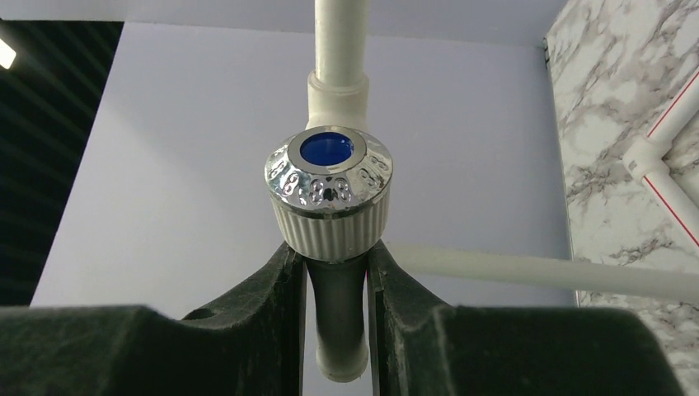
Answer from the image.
| camera range to the ribbed knob | 0.11 meters |
| required jaw opening for the ribbed knob | 0.04 meters |
